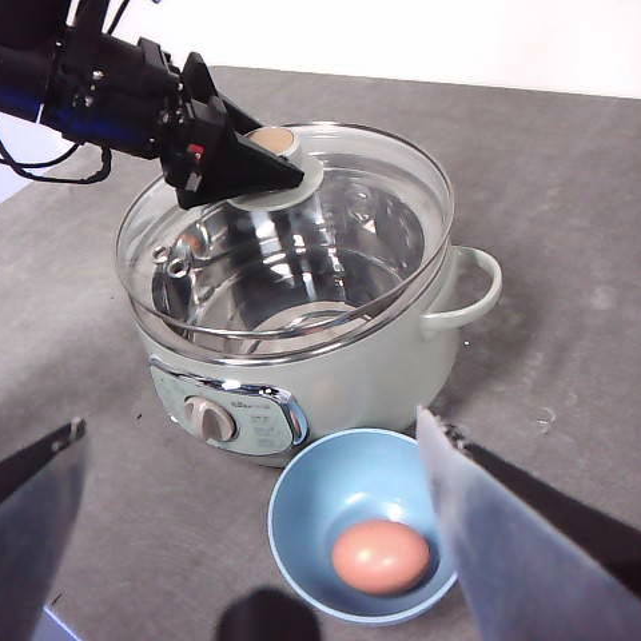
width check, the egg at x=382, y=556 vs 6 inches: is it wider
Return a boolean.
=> False
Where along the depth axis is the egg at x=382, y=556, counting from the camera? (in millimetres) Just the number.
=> 359
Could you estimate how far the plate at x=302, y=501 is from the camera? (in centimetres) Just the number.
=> 40.0
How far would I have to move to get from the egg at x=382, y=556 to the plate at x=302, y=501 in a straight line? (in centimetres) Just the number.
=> 6.4
